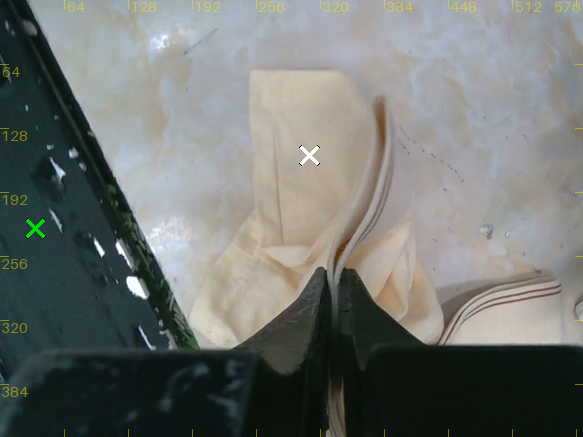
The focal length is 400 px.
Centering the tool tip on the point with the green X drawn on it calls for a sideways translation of 127 millimetres left.
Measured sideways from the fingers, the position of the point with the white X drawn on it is 16 millimetres left.
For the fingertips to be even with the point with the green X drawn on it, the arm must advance 23 millimetres.
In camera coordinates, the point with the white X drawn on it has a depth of 197 millimetres.
